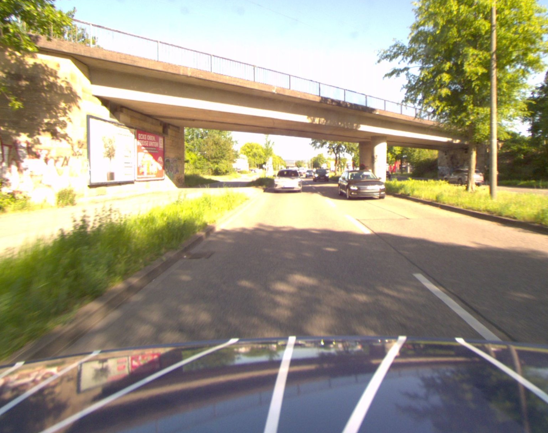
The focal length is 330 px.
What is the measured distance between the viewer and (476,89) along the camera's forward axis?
41.5ft

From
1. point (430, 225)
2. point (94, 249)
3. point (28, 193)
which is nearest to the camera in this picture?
point (94, 249)

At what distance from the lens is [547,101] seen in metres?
31.8

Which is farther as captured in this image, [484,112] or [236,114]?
[236,114]

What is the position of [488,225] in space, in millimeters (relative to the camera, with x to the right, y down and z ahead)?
(6001, 241, 8846)

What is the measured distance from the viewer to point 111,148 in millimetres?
14427

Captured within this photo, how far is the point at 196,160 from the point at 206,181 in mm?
32384

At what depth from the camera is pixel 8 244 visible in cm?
725

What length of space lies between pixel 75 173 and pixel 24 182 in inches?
59.9

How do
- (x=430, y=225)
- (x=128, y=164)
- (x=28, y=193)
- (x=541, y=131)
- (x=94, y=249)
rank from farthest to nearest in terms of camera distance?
(x=541, y=131) > (x=128, y=164) > (x=28, y=193) > (x=430, y=225) > (x=94, y=249)

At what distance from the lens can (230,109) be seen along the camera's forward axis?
16904 millimetres

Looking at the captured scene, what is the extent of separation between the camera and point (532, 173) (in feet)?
110

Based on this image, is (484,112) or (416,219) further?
(484,112)

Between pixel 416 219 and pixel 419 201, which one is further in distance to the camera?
pixel 419 201

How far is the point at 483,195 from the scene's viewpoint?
14.7 metres

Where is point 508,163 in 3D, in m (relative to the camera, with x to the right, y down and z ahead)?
(30.28, -6.68, 39.77)

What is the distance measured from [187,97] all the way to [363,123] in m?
14.2

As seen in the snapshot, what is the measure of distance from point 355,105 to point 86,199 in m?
17.2

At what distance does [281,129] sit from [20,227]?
1824 centimetres

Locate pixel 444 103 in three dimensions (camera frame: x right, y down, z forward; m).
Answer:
(7.96, -5.20, 14.16)

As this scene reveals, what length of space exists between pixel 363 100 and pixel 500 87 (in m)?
10.9

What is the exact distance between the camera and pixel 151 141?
18434 mm

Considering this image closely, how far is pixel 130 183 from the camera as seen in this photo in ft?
53.7
